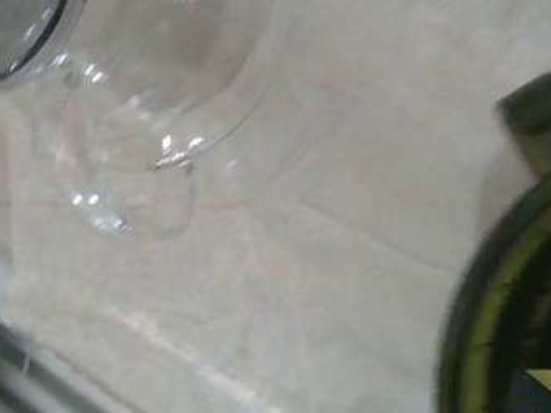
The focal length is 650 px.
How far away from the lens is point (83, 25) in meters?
0.254

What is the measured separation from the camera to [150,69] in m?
0.241

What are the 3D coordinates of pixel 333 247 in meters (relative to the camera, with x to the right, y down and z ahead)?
(0.018, 0.013, 0.213)

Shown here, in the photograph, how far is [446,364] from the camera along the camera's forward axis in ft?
0.404

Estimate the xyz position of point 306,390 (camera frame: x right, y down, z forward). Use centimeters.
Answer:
(1.0, 5.9, 21.3)

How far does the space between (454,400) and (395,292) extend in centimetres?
8.4

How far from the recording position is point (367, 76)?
0.699 feet

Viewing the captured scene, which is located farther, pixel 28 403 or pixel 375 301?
pixel 28 403

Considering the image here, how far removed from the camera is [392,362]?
204mm

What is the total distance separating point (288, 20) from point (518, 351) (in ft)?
0.450

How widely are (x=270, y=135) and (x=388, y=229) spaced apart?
5.1 centimetres

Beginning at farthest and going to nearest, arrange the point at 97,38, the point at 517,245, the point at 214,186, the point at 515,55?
the point at 97,38 → the point at 214,186 → the point at 515,55 → the point at 517,245

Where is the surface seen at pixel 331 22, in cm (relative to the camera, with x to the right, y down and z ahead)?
(1.9, -6.3, 21.9)

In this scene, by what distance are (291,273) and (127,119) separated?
0.286ft

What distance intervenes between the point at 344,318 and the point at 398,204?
4.0cm

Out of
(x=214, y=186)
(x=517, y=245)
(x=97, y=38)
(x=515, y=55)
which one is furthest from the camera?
(x=97, y=38)

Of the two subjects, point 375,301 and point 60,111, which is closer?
point 375,301

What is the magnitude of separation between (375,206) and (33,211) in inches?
5.39

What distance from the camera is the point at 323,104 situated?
217 millimetres

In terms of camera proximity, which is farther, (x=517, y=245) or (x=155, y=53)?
(x=155, y=53)

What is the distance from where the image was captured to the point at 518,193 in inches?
7.69

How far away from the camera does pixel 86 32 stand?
0.253 metres

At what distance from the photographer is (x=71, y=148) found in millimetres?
251
